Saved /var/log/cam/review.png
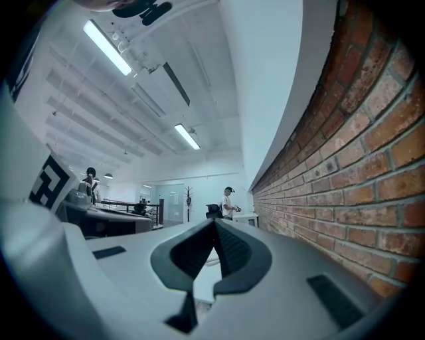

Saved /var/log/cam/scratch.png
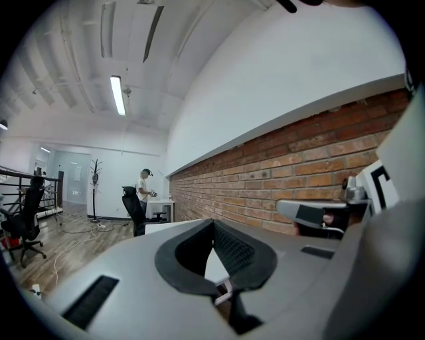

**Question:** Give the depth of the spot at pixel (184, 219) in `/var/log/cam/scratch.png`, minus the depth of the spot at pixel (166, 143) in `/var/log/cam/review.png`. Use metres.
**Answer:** -2.19 m

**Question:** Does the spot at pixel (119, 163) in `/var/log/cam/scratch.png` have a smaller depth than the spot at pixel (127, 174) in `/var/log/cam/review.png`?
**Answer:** yes

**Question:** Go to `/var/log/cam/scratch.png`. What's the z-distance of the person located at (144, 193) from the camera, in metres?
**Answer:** roughly 2.06 m

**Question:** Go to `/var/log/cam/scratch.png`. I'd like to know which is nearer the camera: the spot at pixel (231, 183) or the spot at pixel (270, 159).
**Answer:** the spot at pixel (270, 159)

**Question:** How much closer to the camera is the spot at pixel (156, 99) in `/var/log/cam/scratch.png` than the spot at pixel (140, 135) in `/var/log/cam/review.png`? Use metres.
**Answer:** 1.25 m

